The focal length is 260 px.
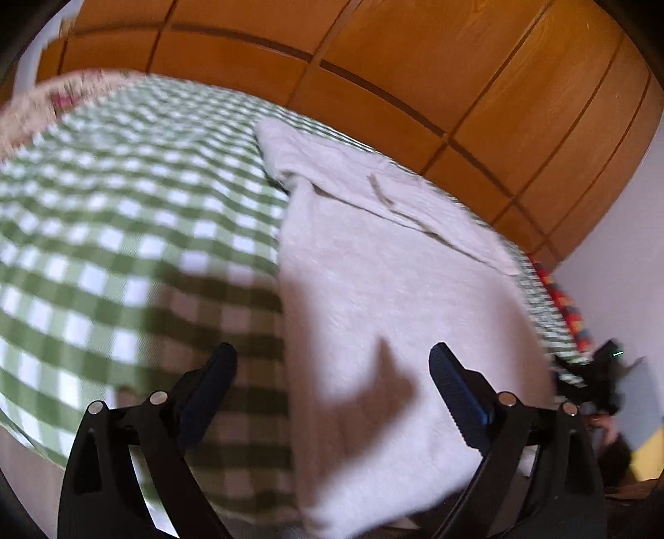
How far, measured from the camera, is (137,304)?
3.68 inches

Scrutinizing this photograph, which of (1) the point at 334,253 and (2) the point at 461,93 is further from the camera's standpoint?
(2) the point at 461,93

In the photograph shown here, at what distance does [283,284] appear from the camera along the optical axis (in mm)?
150

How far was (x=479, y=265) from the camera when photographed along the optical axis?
33.9 cm

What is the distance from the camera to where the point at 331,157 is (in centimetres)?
31.8

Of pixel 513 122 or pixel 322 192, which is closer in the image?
pixel 322 192

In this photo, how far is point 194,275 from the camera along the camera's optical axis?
0.398 ft

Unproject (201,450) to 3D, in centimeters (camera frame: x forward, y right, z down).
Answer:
(7.7, -5.2, 7.0)

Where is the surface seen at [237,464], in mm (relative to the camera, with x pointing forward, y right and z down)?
(81, -39, 78)

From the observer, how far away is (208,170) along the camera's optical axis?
0.18 m

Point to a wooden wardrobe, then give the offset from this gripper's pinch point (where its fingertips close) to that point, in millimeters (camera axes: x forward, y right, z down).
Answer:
[373, 62], offset (277, 95, -508)

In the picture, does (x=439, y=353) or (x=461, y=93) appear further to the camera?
(x=461, y=93)

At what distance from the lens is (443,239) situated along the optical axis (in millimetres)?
322

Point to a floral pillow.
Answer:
[50, 100]

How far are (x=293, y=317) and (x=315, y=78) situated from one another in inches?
21.46

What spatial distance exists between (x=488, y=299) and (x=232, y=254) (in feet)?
0.96

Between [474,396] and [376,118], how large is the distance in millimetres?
614

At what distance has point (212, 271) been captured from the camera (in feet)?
0.42

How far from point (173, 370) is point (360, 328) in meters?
0.11
